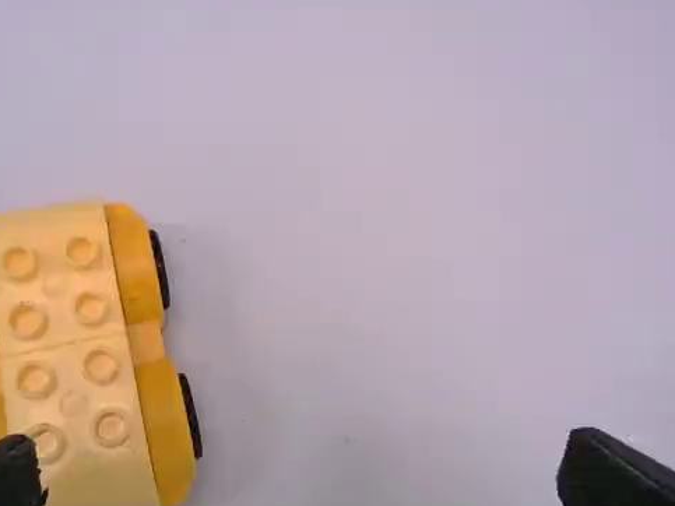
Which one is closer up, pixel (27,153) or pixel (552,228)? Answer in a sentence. Comparing pixel (27,153) with pixel (552,228), the nearer to the camera is pixel (27,153).
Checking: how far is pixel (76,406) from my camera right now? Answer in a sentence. Pixel (76,406) is at a depth of 0.132 m.
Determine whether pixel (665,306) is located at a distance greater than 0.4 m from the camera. No.
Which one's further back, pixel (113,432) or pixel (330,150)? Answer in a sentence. Seen from the camera, of pixel (113,432) and pixel (330,150) the further one is pixel (330,150).
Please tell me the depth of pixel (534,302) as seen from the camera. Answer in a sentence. From the look of it, pixel (534,302) is 0.232 m from the camera.
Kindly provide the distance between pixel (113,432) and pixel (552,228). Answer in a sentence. In the real scene, pixel (113,432) and pixel (552,228) are separated by 0.198 m, point to point.
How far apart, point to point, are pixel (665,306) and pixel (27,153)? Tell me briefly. Straight-line distance, pixel (665,306) to pixel (27,153): 0.272 m.
